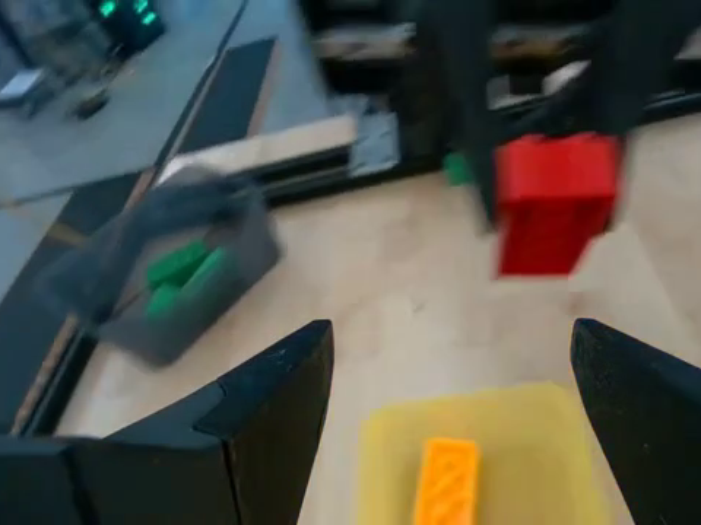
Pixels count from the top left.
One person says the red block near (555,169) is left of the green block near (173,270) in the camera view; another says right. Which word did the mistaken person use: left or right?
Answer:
Left.
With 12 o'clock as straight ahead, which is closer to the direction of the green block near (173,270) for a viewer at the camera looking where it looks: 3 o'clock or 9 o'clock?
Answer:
9 o'clock.
